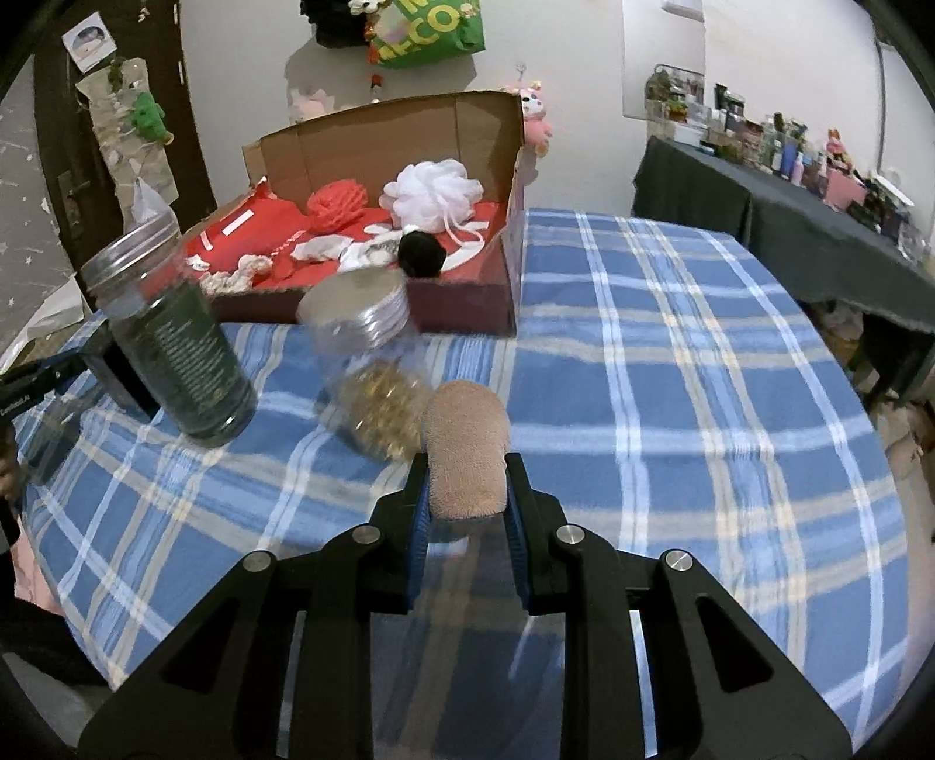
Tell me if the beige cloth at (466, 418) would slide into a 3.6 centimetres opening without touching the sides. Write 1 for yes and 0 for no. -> 1
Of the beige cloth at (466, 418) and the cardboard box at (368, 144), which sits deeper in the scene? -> The cardboard box.
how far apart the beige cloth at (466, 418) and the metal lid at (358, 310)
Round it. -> 5 centimetres.
